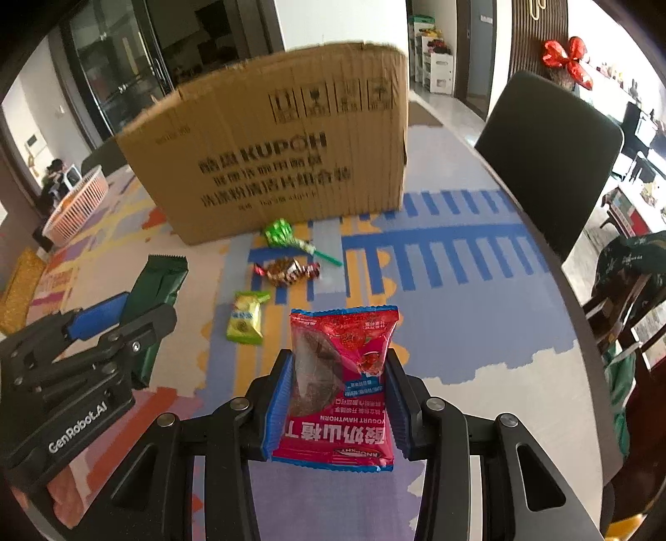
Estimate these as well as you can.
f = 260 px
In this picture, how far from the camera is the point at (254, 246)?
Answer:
9.2 inches.
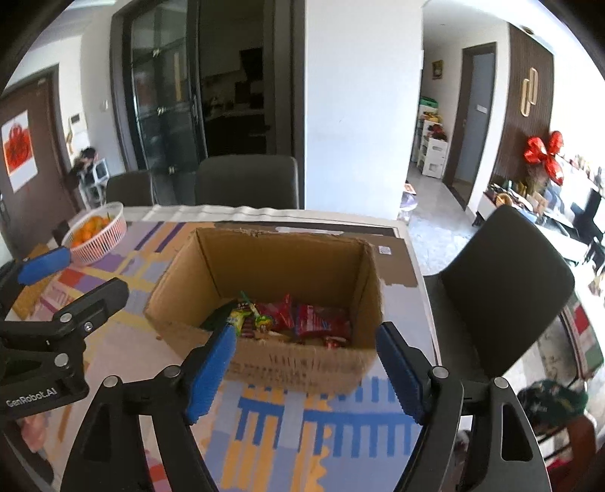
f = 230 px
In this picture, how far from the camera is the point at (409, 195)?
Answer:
70.8 inches.
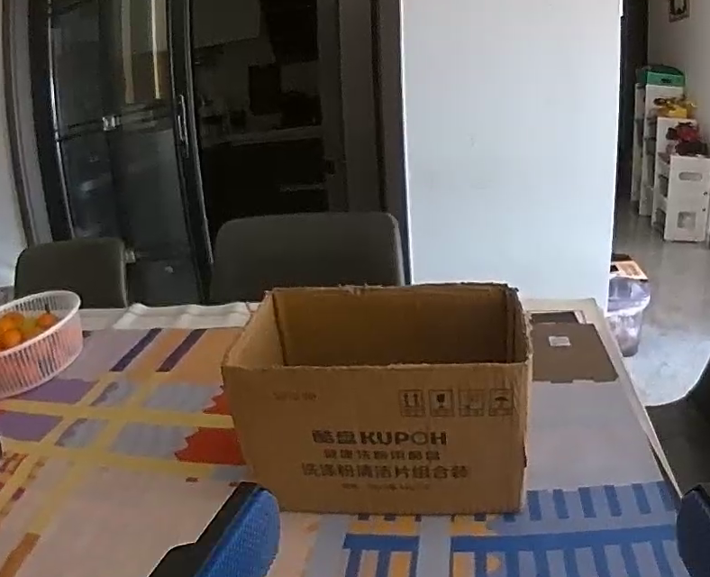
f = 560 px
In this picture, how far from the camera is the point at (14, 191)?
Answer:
76.3 inches.
